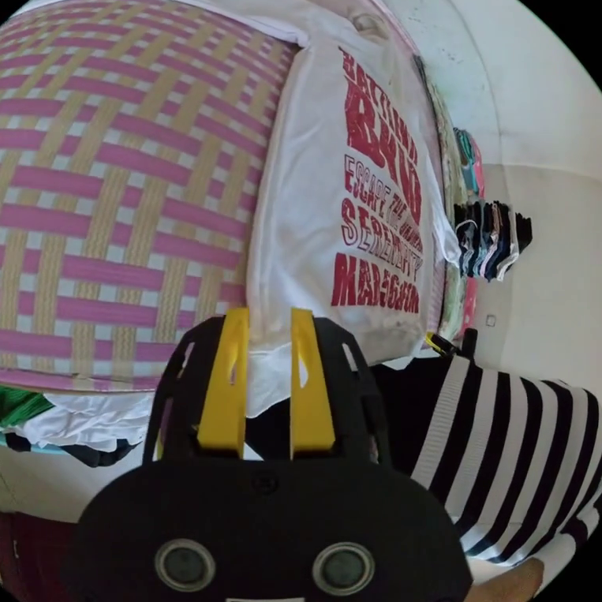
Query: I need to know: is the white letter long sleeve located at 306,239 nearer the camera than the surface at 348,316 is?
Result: yes
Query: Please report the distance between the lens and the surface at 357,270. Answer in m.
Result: 0.261 metres
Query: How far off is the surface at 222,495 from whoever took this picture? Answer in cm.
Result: 3.9 centimetres
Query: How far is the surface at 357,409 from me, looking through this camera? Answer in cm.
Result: 7.1 centimetres
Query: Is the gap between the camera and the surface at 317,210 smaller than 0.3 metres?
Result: yes
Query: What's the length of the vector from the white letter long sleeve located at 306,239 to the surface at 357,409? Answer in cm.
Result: 15.3 centimetres
